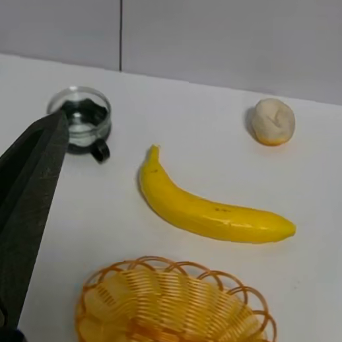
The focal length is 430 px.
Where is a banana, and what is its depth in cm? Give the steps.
Pixel: (209, 209)
Edge pixels: (138, 170), (265, 242)
Span in pixels = sqrt((265 - 138)^2 + (242 - 170)^2) = 146 px
Real span: about 16.5 cm
Distance = focal length * real span / span in pixels = 430 * 16.5 / 146 = 48.6 cm
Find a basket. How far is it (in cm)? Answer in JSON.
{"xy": [175, 325], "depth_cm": 39.4}
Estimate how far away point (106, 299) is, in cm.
39.5
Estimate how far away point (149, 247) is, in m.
0.473
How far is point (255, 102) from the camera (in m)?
0.619
